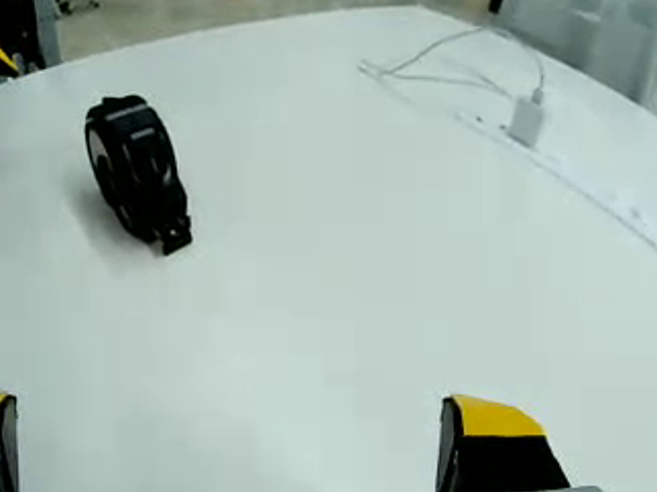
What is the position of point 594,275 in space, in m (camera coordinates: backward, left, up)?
(-0.303, -0.219, -0.031)

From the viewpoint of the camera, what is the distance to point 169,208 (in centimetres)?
26.9

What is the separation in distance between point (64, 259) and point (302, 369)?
0.167 metres

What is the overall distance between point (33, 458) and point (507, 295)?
294 mm

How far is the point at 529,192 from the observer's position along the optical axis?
36.9 centimetres

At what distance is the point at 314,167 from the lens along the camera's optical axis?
0.348m

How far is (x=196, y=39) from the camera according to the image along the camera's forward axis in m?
0.581

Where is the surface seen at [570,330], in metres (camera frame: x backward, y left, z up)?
(-0.263, -0.171, -0.062)

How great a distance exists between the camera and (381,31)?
660mm

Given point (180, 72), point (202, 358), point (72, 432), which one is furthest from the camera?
point (180, 72)

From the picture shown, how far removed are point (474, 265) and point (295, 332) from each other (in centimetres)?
13.8

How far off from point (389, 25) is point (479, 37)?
177 millimetres

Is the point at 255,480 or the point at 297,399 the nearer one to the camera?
the point at 255,480

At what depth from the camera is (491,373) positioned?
0.235 m

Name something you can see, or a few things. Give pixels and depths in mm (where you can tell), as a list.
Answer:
- thin white cable (426, 80)
- glossy white table (387, 299): 264 mm
- long white power strip (601, 204): 374 mm
- black round-cased tape measure (139, 163): 252 mm
- white charger block (525, 116): 448 mm

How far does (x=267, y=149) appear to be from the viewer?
0.360 meters

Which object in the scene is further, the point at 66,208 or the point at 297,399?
the point at 66,208

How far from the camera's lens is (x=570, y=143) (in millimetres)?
455
